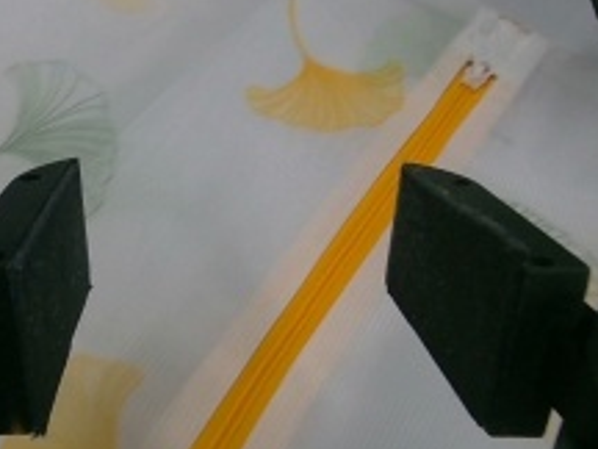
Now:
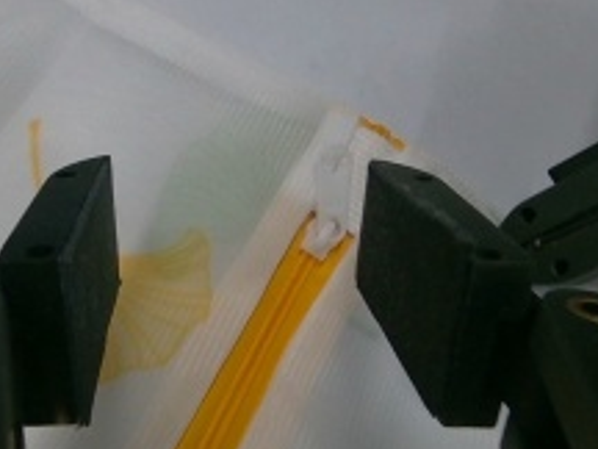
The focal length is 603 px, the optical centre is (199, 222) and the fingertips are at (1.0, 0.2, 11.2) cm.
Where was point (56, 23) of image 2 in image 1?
out of view
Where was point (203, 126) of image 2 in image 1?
[393, 13]
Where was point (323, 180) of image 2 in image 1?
[478, 42]
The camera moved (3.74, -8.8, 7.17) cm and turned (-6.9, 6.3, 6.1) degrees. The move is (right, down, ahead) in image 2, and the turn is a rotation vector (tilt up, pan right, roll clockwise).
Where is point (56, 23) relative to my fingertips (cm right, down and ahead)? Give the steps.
Same point in image 1: out of view, so can't triangulate
Depth by eye: about 15.0 cm
Right of the camera = (x - centre x) * depth / focal length = (56 - 199) * 15.0 / 603 = -3.6 cm
Down from the camera = (y - centre y) * depth / focal length = (23 - 222) * 15.0 / 603 = -5.0 cm
From the fingertips = (right, down, depth) - fingertips = (-3.6, -5.0, 15.0) - (1.0, 0.2, 11.2) = (-4.6, -5.2, 3.8) cm
If I closed now, would that point be between the fingertips? no
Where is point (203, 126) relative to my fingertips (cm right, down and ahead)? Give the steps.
Same point in image 1: (393, 13)
Lens distortion: small
Without the rotation = (393, 13) rotated by (6.9, -6.3, -6.1) degrees = (303, -82)
Shift in y = -82 - 126 = -208 px
Pixels from centre = -82 - 222 = -304 px
Depth = (focal length * move down - pixels from centre * move ahead) / shift = (603 * (-8.8) - (-304) * 7.17) / (-208) = (-5306.4 - (-2179.68)) / (-208) = -3126.72 / (-208) = 15.0 cm
Right of the camera = (x - centre x) * depth / focal length = (203 - 199) * 15.0 / 603 = 0.1 cm
Down from the camera = (y - centre y) * depth / focal length = (126 - 222) * 15.0 / 603 = -2.4 cm
From the fingertips = (right, down, depth) - fingertips = (0.1, -2.4, 15.0) - (1.0, 0.2, 11.2) = (-0.9, -2.6, 3.8) cm
If I closed now, would that point be between the fingertips? no
